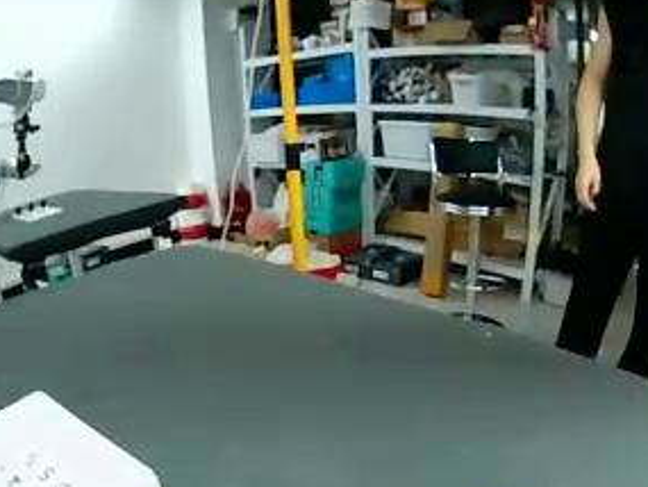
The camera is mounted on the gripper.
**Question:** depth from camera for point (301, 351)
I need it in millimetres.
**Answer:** Roughly 559 millimetres.

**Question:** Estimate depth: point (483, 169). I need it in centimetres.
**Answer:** Point (483, 169) sits about 220.3 centimetres away.

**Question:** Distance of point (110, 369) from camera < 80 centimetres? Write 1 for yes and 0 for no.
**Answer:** 1

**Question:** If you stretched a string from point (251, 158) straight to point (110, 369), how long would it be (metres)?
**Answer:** ~3.449 metres

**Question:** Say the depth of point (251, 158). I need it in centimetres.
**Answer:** 384.8 centimetres from the camera.

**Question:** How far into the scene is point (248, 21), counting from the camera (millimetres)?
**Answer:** It's 3644 millimetres away.

